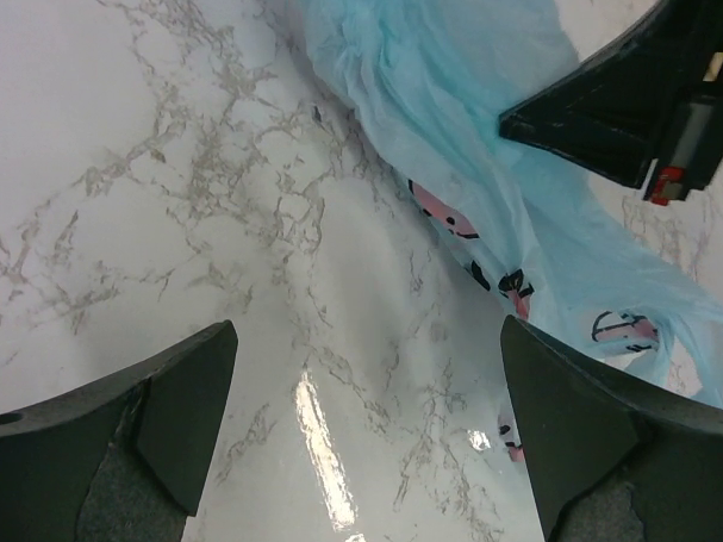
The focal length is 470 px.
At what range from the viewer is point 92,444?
74 millimetres

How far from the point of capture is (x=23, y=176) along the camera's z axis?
204 mm

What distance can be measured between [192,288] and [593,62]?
21.5 cm

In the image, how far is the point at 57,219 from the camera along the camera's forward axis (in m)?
0.21

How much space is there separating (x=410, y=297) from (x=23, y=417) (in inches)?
8.42

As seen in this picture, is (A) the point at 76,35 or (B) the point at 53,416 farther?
(A) the point at 76,35

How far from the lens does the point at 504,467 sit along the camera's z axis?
0.27 meters

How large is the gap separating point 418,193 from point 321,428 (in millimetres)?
137

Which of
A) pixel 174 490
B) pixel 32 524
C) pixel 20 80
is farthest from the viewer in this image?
pixel 20 80

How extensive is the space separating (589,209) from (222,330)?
22.2 cm

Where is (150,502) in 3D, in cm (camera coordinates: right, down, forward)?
(-4.2, 4.7, 9.4)

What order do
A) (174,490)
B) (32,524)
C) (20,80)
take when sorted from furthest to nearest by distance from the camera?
1. (20,80)
2. (174,490)
3. (32,524)

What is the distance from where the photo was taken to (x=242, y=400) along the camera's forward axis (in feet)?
0.72

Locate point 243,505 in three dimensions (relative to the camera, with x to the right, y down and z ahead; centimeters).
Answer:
(-5.3, 10.6, 21.1)

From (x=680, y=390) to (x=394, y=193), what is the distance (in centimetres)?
27.8

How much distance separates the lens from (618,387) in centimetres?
9.3

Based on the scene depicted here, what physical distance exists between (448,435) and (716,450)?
21.8 cm

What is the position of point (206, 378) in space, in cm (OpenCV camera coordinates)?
(-4.1, 2.8, 12.3)

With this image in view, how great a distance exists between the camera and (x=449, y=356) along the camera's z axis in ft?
0.90

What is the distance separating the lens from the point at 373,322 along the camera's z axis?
10.17 inches

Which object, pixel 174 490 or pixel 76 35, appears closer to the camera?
pixel 174 490

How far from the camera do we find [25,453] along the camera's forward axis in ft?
0.20

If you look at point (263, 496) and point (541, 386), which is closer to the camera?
point (541, 386)
